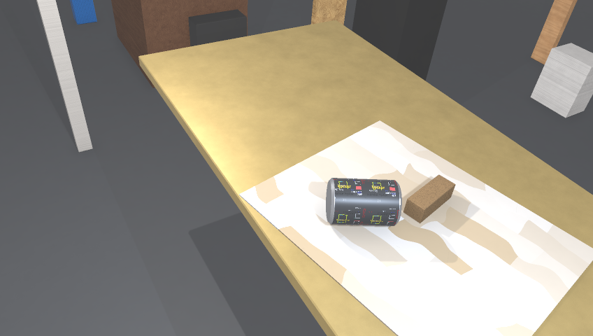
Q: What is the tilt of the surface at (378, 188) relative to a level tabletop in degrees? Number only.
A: 10
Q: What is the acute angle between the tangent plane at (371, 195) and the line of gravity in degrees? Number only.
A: 60
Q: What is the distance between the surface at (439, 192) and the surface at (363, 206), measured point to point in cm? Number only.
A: 15.8
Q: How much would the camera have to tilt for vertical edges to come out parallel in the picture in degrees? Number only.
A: 40
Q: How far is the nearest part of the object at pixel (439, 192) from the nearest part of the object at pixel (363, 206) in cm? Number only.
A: 2.3
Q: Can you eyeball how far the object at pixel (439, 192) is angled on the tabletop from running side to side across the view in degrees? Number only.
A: 45
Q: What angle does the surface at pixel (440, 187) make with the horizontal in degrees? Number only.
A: 0
